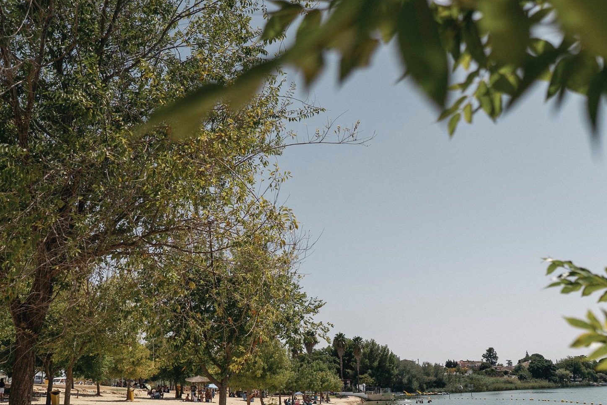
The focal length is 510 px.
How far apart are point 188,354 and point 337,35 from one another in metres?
21.4

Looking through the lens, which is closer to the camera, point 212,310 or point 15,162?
point 15,162

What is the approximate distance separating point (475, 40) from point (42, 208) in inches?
241

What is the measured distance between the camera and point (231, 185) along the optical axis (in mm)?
7239

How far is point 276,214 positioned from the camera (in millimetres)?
7288

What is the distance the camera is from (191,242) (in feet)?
23.8

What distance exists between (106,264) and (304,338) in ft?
42.8

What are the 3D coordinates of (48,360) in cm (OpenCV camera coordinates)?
(-1696, 1053, 3355)

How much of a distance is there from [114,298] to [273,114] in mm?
3989

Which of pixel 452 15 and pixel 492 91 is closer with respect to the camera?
pixel 452 15

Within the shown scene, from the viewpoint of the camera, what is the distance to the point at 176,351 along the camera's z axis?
18.6 meters

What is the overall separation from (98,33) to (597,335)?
303 inches

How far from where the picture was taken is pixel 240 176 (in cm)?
687

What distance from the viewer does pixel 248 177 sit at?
7265 mm

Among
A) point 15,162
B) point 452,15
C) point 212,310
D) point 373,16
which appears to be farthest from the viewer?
point 212,310

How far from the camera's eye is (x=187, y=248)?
7384 millimetres

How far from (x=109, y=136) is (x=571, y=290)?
564 cm

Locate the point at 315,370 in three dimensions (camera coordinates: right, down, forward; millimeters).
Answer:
(1603, 21787, 64905)

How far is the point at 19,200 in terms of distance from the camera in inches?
235

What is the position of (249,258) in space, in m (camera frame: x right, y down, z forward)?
(-0.82, 0.86, 7.73)

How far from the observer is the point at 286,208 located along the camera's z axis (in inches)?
289

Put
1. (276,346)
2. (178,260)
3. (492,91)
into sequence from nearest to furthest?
(492,91) → (178,260) → (276,346)

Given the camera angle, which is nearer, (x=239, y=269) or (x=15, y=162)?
(x=15, y=162)
